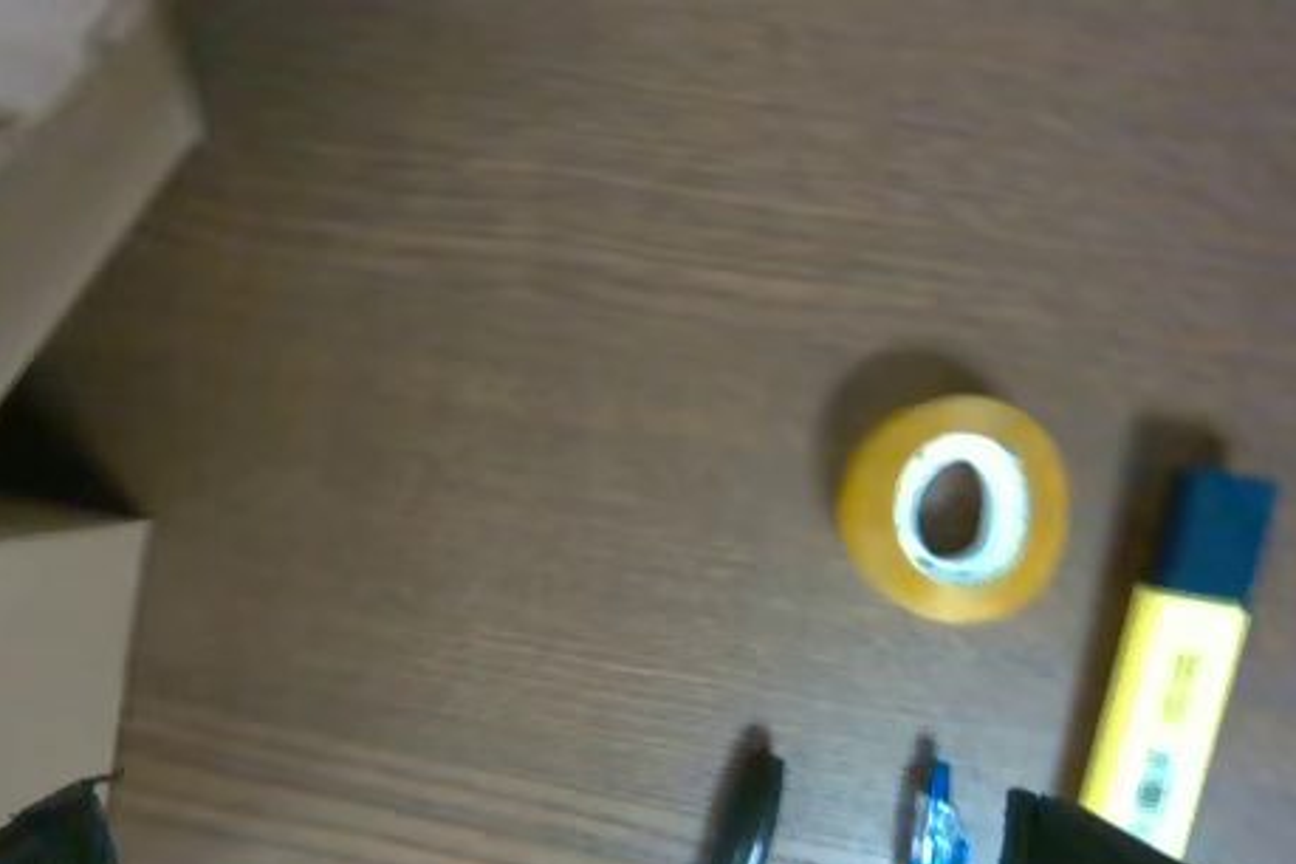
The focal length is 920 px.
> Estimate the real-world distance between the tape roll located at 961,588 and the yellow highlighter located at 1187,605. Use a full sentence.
The distance separating the tape roll located at 961,588 and the yellow highlighter located at 1187,605 is roughly 0.057 meters.
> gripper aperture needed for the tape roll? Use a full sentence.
For the tape roll, the width is 0.055 meters.
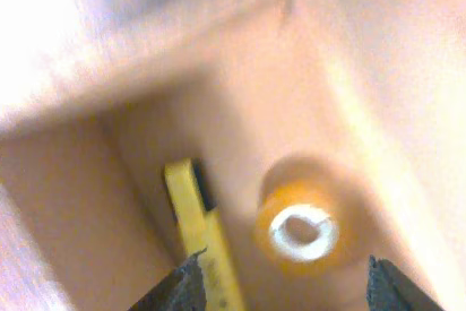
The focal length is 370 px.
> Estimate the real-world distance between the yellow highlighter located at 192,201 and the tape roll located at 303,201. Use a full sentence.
The distance separating the yellow highlighter located at 192,201 and the tape roll located at 303,201 is roughly 0.071 meters.
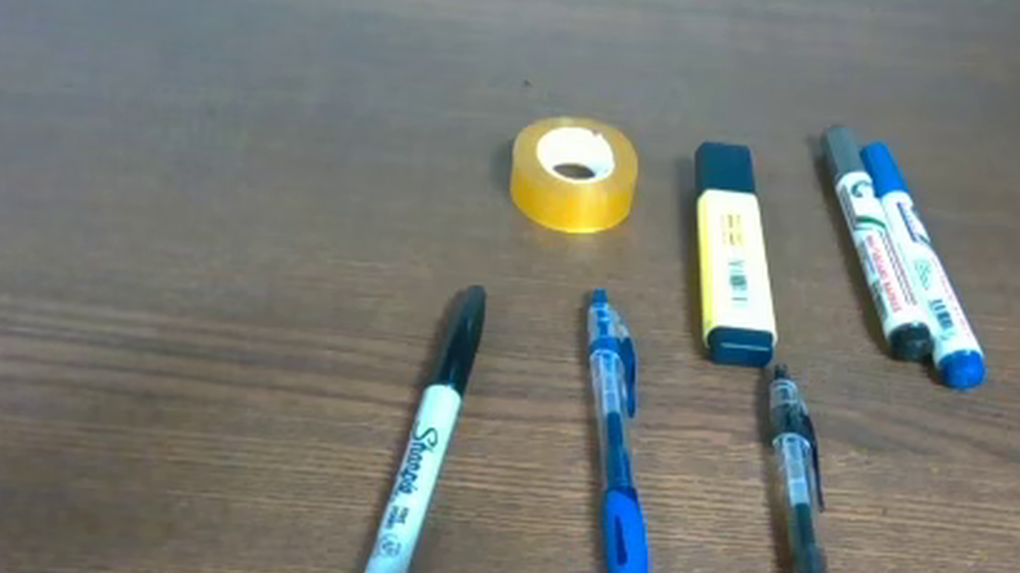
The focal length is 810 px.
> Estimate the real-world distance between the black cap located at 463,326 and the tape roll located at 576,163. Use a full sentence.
The distance separating the black cap located at 463,326 and the tape roll located at 576,163 is roughly 0.108 meters.
